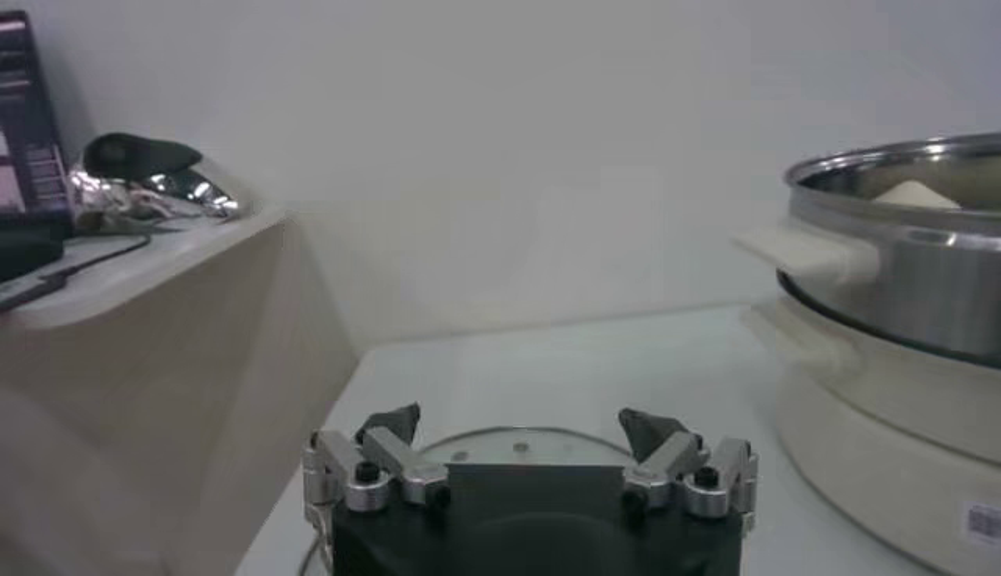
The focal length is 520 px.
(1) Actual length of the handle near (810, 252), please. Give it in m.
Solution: around 0.080 m
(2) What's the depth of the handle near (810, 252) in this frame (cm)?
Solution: around 28.8 cm
